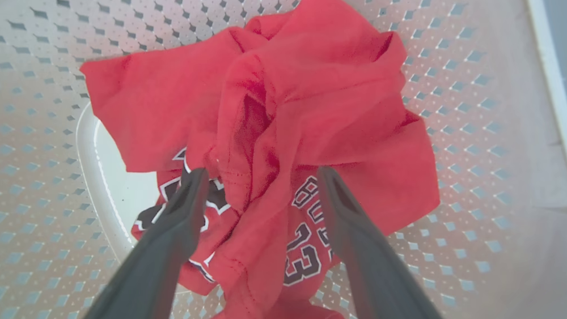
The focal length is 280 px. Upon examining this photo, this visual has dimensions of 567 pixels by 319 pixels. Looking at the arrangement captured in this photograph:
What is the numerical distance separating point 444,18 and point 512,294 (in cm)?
15.5

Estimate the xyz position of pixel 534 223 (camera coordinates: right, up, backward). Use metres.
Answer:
(0.130, -0.033, -0.148)

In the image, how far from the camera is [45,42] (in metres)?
0.145

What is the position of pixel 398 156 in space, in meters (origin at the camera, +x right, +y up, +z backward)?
(0.074, 0.002, -0.187)

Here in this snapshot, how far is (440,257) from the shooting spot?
19.3cm

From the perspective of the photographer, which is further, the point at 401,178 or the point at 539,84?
the point at 401,178

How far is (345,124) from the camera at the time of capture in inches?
6.71

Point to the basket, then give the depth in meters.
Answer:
[9,134], 0.150 meters

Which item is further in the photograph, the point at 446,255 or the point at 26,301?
the point at 446,255

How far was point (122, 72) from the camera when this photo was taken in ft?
0.577

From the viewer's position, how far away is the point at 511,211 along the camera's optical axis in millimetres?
161

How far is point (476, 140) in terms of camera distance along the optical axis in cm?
17.9

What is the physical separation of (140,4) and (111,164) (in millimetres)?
127

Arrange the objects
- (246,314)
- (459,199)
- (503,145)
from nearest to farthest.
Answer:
(246,314) → (503,145) → (459,199)

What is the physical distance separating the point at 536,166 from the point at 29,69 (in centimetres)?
28.2

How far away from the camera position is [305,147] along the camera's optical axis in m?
0.162

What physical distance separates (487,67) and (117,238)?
0.918 feet

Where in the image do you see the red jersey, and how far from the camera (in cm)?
(316, 100), 16.1 cm

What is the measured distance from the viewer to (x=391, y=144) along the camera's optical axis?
18.7cm
